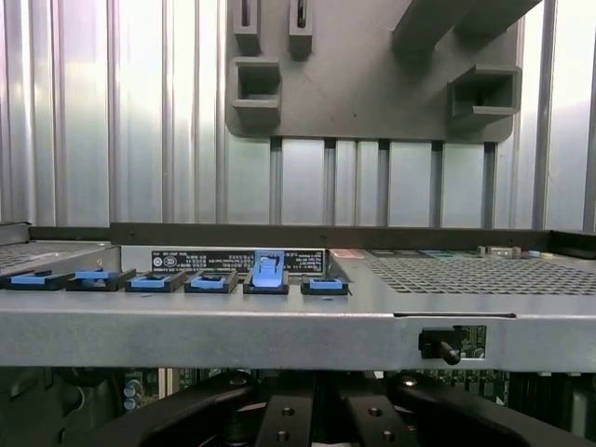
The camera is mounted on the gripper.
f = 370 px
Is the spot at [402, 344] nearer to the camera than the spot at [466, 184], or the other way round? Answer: the spot at [402, 344]
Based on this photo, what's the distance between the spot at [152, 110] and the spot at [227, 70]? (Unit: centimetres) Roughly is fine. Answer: around 6 cm
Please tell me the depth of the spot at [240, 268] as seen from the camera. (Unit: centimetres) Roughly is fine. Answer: around 26 cm
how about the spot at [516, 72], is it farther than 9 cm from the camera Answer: yes
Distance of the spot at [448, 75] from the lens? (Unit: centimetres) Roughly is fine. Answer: around 26 cm
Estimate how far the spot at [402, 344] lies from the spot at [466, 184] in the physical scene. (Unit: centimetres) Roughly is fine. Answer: around 20 cm
